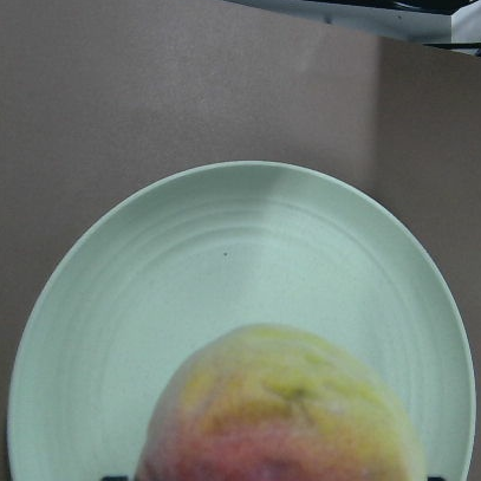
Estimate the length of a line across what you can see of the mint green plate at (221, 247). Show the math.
Physical size ≈ 21.8 cm
Edge pixels: (28, 321), (460, 321)
Size in the image = 460 − 28 = 432 px
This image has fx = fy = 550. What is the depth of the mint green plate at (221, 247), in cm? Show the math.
Depth = focal length × physical size / size in the image = 550 × 21.8 / 432 = 27.8 cm
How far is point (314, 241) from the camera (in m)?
0.302
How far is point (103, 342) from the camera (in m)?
0.271
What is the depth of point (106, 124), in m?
0.298
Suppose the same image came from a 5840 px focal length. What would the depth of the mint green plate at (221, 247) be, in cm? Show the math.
Depth = focal length × physical size / size in the image = 5840 × 21.8 / 432 = 294.7 cm
